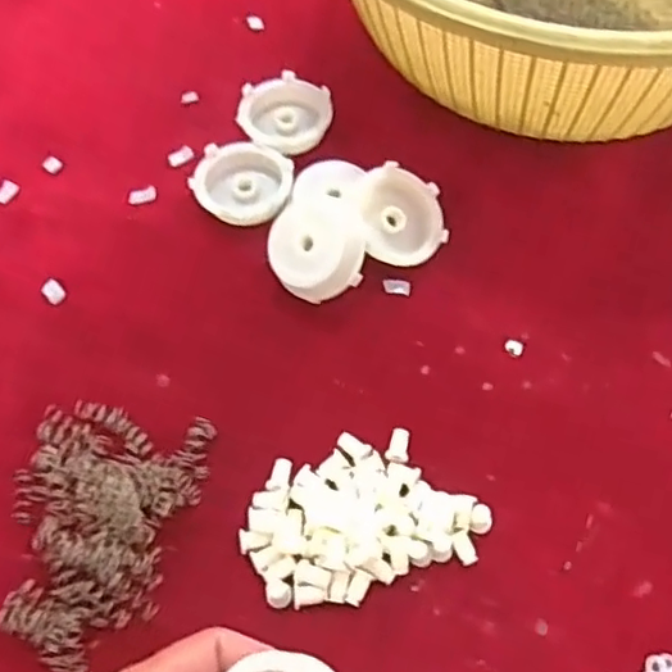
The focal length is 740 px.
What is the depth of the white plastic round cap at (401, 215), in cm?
44.4
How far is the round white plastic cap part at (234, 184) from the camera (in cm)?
46.3
